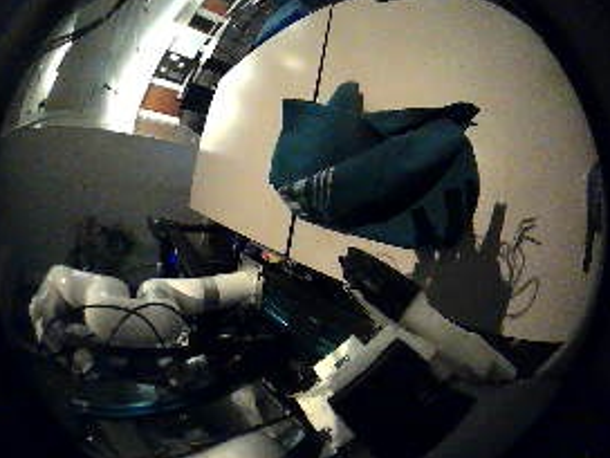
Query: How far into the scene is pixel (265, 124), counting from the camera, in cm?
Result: 41.3 cm from the camera.
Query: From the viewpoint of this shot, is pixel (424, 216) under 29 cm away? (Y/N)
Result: Y
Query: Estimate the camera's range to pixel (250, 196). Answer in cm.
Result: 44.2 cm from the camera.
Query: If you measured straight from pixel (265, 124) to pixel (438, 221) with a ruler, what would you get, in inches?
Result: approx 17.9 in
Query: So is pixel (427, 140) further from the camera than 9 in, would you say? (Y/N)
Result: N
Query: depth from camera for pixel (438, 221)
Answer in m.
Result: Approximately 0.173 m.
